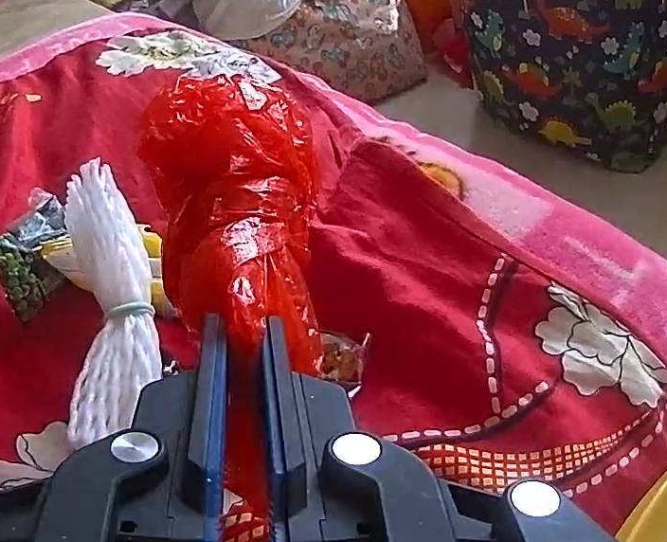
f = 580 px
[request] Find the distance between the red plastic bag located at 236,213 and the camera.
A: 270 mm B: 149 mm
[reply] B
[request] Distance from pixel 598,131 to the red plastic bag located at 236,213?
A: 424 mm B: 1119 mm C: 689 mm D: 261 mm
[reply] B
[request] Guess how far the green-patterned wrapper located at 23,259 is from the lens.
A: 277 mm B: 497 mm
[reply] A
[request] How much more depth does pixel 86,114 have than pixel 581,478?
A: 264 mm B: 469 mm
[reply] A
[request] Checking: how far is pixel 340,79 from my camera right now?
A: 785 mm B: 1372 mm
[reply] B
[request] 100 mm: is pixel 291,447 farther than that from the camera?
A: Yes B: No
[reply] B
